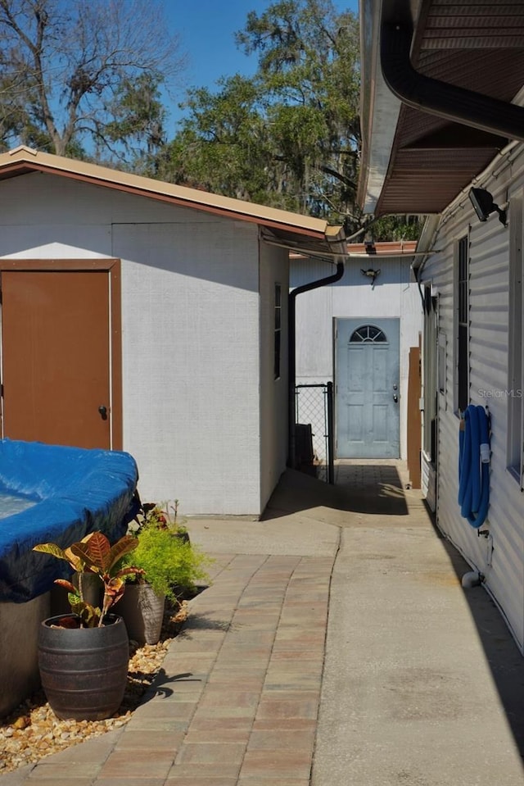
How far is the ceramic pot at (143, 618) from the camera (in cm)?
568.0
